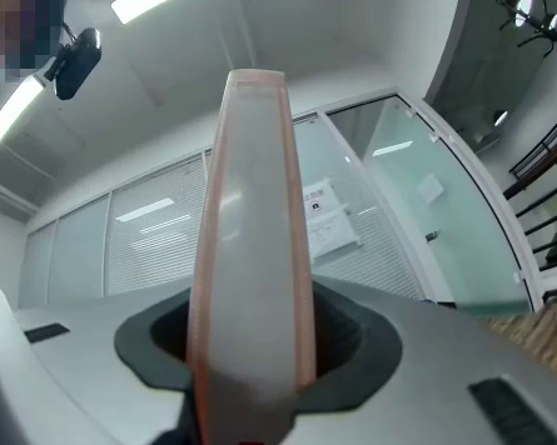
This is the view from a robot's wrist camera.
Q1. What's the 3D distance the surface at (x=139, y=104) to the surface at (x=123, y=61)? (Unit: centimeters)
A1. 56.4

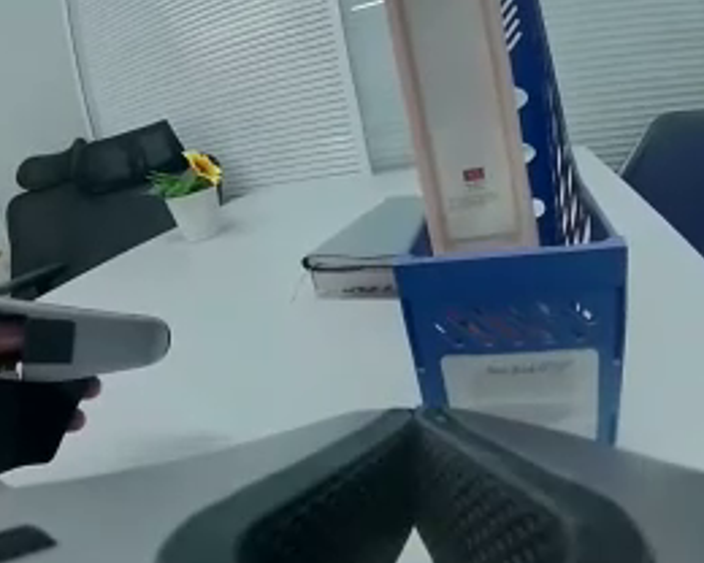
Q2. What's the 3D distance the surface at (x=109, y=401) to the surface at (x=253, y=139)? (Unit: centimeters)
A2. 96.2

